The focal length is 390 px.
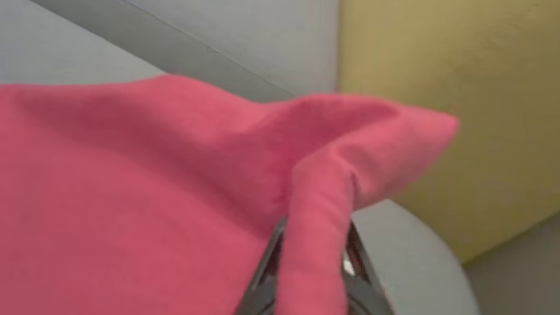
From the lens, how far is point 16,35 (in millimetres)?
306

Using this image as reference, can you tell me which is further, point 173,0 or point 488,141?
point 173,0

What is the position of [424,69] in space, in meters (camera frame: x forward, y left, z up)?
(0.422, -0.156, 0.094)

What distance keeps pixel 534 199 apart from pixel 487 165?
0.11 meters

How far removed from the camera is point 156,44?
0.46 meters

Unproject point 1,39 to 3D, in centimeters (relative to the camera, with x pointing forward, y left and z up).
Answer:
(29.5, 19.5, 8.2)

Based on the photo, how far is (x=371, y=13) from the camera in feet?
1.92

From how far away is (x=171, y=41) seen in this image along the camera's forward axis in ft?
1.52

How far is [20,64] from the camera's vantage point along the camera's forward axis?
0.29 m

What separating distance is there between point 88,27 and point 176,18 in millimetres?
92

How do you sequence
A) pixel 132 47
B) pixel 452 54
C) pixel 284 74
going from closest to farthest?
pixel 452 54 < pixel 132 47 < pixel 284 74

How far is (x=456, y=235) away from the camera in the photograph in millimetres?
549

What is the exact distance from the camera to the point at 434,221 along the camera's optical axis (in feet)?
1.72

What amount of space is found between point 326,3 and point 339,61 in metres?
0.21

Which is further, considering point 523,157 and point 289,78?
point 289,78

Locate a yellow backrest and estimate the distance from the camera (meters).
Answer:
(515, 52), 0.376 meters

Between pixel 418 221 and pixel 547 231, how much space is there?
7.72 inches

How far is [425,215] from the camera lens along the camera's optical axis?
521 mm
